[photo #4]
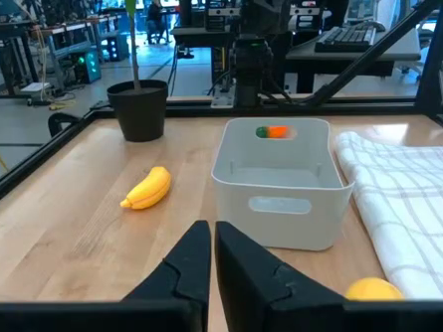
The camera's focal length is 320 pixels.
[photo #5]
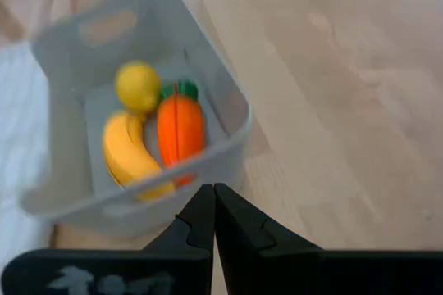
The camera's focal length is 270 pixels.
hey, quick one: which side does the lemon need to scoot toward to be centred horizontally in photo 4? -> left
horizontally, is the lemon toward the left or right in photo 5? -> left
